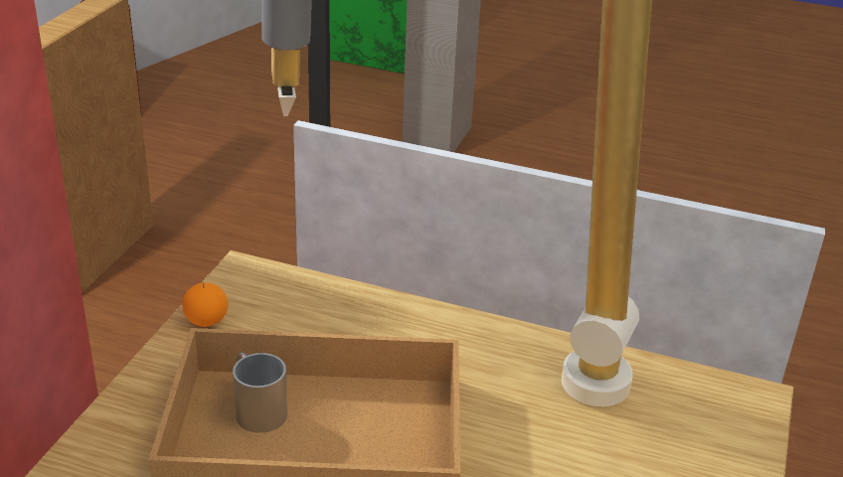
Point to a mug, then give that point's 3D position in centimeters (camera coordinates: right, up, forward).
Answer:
[259,400], at (-21.4, -21.5, 144.7)

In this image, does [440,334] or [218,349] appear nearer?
[218,349]

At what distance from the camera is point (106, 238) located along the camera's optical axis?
3.297 metres

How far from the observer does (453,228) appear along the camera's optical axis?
2.013 metres

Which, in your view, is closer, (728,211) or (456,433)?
(456,433)

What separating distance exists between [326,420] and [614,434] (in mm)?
398

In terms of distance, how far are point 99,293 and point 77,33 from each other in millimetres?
779

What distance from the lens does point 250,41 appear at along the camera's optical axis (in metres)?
4.821

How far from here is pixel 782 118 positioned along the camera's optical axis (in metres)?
4.395

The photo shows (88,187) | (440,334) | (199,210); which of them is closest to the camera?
(440,334)

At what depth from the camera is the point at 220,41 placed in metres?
4.808

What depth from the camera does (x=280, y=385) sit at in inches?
57.22

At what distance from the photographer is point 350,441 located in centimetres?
147.1

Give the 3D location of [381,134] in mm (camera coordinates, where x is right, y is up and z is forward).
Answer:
(-153, 394, 4144)

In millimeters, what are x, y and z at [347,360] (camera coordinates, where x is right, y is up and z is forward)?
(-106, -174, 1563)

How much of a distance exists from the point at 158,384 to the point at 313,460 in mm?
274

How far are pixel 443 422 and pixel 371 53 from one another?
3271 millimetres

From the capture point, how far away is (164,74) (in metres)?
4.508
